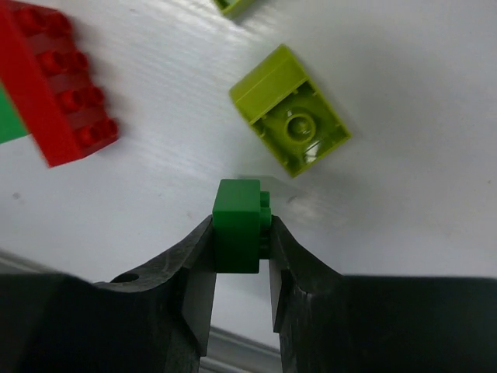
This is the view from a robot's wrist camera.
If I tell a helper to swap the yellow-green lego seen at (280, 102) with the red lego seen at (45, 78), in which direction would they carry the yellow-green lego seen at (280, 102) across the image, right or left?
left
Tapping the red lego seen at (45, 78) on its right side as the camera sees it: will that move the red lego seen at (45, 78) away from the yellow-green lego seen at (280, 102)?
yes
